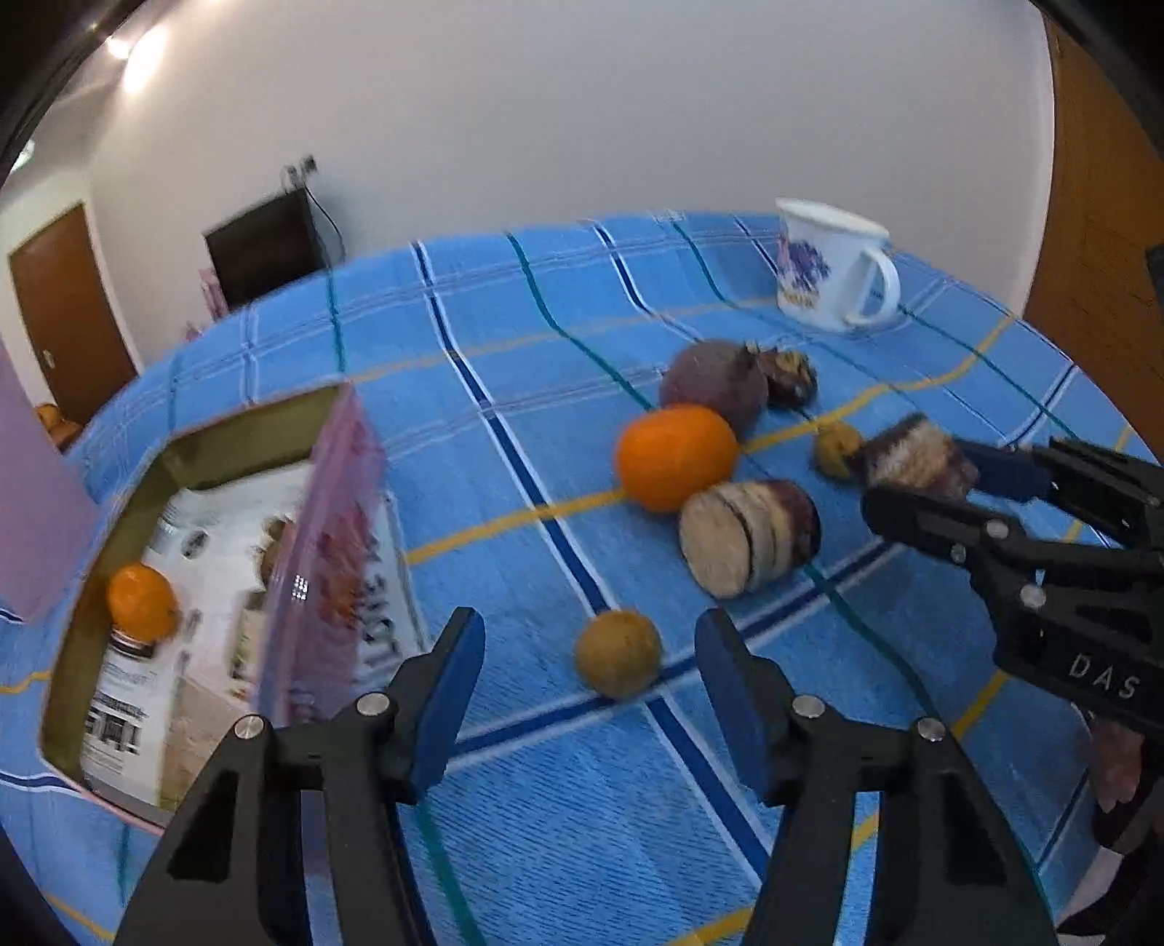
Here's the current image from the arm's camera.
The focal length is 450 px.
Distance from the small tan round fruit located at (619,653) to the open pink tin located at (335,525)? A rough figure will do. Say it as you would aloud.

Eleven centimetres

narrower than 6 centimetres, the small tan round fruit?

Yes

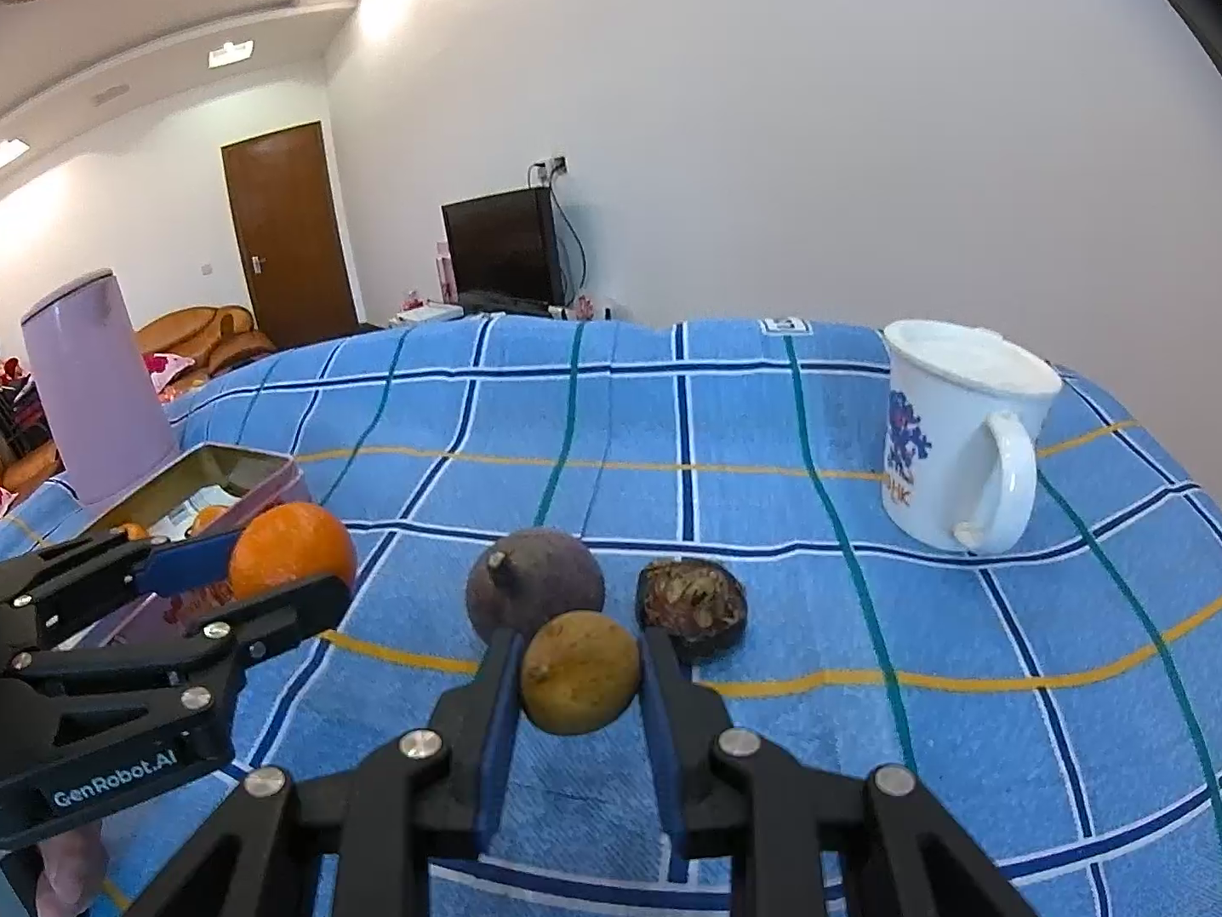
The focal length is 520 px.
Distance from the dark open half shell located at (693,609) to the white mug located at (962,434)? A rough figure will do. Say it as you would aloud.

Fourteen centimetres

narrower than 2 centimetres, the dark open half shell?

No

